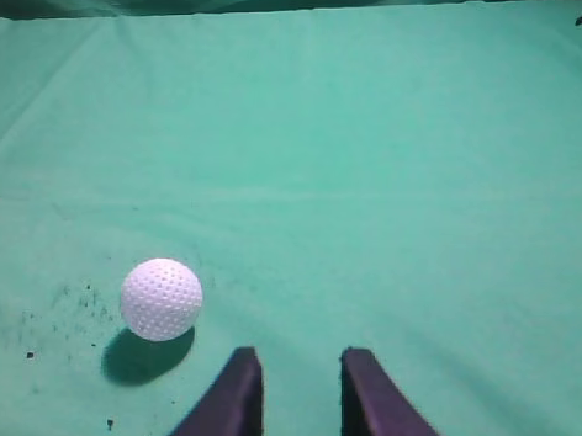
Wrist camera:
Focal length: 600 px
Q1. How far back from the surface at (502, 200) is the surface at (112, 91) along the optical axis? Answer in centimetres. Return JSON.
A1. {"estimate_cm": 16.7}

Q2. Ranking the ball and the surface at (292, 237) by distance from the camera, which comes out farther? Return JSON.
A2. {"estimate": "surface at (292, 237)"}

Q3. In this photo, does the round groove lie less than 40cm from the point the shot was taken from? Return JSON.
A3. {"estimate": null}

